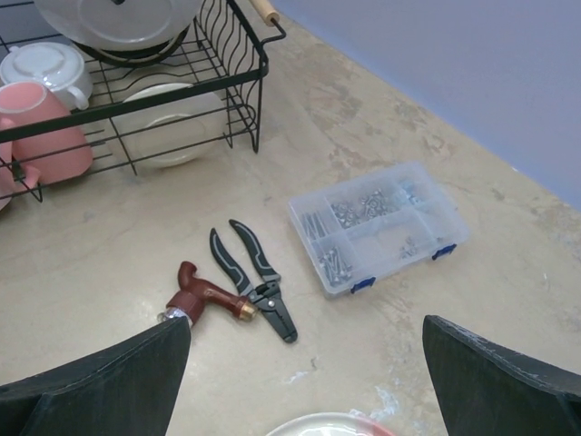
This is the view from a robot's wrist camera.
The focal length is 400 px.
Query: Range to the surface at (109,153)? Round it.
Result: About 58 centimeters
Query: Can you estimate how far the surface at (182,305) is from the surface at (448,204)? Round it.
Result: About 36 centimeters
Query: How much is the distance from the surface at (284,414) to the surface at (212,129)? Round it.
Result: About 35 centimeters
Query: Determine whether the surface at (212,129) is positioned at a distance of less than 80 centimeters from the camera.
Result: Yep
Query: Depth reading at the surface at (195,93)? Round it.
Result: About 45 centimeters
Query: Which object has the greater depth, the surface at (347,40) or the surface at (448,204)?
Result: The surface at (347,40)
